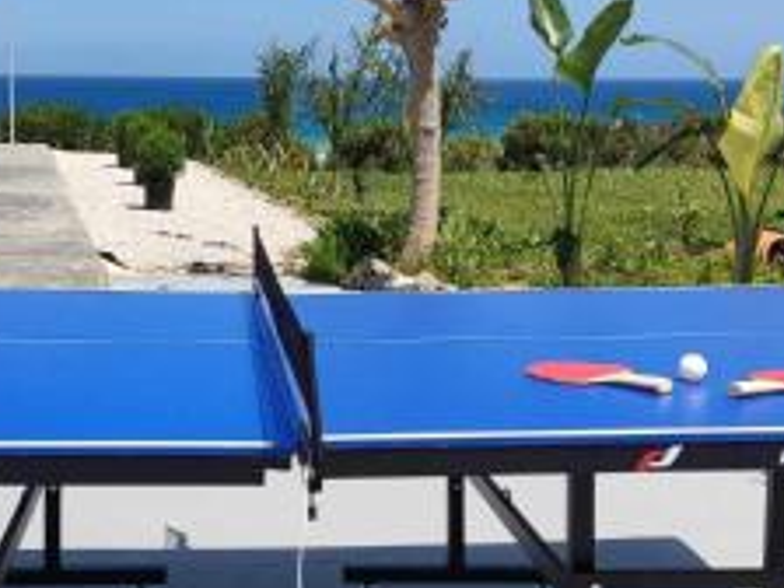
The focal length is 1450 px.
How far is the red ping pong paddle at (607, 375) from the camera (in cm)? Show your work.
Edges: (525, 367), (673, 383)
Actual size ~ 28.7 cm
Size in the image = sqrt((673 - 525)**2 + (383 - 367)**2) = 149 px
Distance from the camera = focal length * actual size / size in the image = 1450 * 28.7 / 149 = 279.3 cm
